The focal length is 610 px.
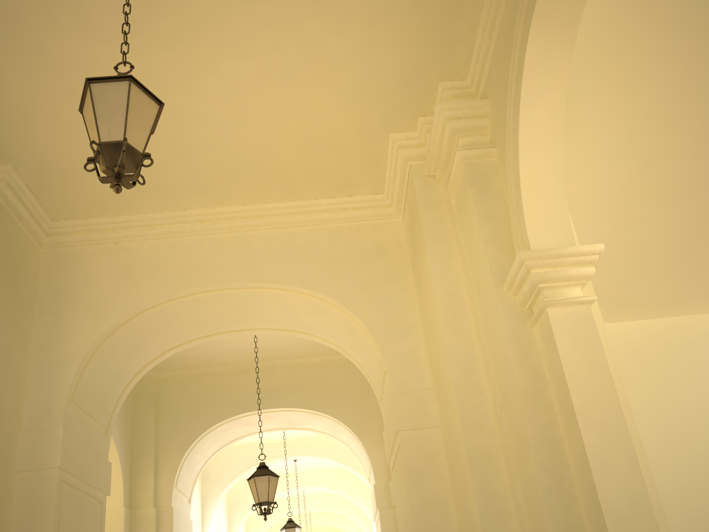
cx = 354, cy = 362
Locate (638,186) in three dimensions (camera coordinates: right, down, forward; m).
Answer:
(3.84, -2.38, 8.21)

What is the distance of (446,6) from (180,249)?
4.03m

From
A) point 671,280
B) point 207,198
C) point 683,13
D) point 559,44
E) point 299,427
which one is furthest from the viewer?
point 299,427

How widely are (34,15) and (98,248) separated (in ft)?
9.47

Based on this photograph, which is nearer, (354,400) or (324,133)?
(324,133)

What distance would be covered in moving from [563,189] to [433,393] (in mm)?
2595

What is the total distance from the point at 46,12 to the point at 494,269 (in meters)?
4.30

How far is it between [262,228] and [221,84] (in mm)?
1985

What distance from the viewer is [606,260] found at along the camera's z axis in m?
9.90

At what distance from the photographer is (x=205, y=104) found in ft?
19.8

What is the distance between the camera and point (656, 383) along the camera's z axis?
1169 centimetres

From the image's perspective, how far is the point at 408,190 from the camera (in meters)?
7.05

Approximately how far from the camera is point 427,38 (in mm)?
5632

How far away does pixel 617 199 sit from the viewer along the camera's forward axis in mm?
8420

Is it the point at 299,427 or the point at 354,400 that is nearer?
the point at 354,400

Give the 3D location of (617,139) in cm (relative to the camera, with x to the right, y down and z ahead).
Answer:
(317, -269, 732)

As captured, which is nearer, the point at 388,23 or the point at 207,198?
the point at 388,23

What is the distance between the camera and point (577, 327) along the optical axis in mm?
4698

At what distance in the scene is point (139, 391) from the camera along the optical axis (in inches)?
448

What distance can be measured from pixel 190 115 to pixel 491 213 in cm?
318

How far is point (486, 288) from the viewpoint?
5.47 m

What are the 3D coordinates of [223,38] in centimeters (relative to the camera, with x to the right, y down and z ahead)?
(-116, -288, 539)

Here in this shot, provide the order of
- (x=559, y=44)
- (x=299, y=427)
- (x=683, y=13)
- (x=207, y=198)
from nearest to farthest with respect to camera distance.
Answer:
(x=559, y=44)
(x=683, y=13)
(x=207, y=198)
(x=299, y=427)
